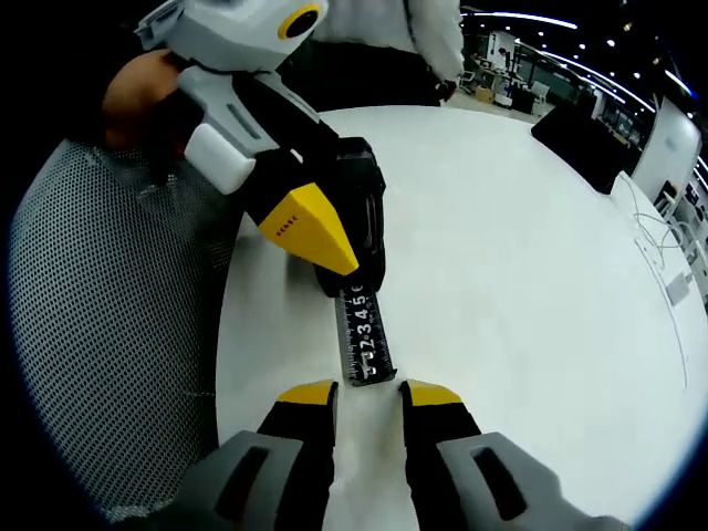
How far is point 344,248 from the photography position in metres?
0.109

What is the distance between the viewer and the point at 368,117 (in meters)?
0.367

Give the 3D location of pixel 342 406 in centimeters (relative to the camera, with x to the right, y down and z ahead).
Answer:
(-1.2, 7.7, 11.9)

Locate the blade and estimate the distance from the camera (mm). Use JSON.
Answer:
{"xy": [365, 333], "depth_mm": 131}

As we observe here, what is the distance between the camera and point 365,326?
0.133 meters

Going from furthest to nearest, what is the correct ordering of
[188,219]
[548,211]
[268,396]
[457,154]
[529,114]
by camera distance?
1. [529,114]
2. [457,154]
3. [548,211]
4. [188,219]
5. [268,396]

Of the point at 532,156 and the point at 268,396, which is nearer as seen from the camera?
the point at 268,396

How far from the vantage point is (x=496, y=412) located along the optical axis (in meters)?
0.107

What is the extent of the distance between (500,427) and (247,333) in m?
0.178

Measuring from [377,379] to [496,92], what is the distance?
515.6 cm

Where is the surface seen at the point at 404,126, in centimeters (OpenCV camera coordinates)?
(7.0, -24.3, 33.5)

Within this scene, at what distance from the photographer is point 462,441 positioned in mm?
53

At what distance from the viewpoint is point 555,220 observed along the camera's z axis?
20.0cm

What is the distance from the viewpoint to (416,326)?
0.475 feet

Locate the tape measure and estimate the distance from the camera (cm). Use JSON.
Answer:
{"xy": [370, 221], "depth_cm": 12.0}

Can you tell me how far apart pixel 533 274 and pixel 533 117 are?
516.9 centimetres

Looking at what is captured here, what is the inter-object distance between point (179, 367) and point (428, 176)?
29.7 cm

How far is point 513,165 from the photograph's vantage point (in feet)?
0.876

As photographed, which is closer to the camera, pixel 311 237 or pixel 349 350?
pixel 311 237
